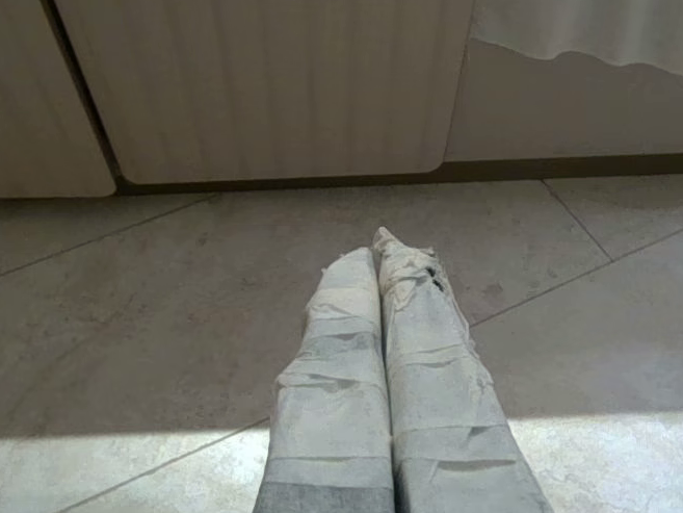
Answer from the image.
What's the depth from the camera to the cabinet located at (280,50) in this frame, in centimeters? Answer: Roughly 73.3 centimeters from the viewpoint.
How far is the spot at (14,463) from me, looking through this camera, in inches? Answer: Close to 28.5 inches.
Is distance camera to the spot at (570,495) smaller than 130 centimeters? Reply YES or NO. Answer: YES
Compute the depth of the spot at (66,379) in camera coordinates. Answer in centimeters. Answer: 78.6 centimeters.
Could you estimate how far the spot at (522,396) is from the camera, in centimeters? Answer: Approximately 77.1 centimeters.
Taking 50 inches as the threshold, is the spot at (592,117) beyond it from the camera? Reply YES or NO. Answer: NO
